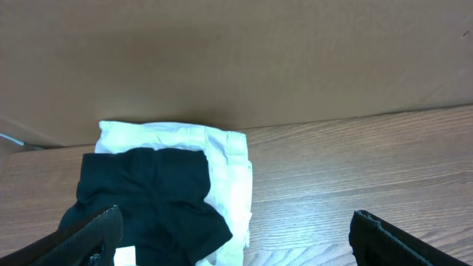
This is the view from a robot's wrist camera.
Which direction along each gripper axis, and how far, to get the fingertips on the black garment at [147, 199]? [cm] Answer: Go 13.7 centimeters left, 17.9 centimeters down and 21.2 centimeters forward.
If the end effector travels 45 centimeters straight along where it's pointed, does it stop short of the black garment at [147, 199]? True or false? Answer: False.
